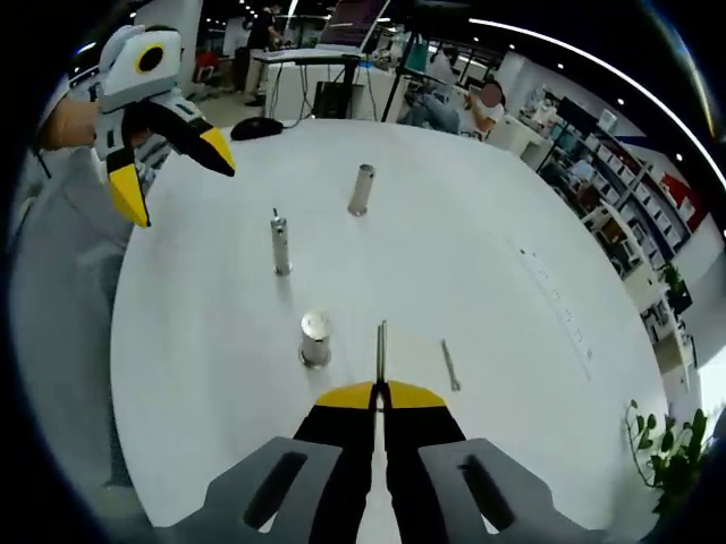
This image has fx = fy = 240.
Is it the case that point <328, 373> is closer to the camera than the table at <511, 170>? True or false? True
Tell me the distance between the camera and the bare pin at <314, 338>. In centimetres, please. 13.3 cm
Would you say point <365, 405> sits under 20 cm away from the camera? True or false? True
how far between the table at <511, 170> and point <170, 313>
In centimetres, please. 86.5 cm
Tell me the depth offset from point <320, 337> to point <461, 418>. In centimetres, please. 4.6 cm
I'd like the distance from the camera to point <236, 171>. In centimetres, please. 30.1 cm
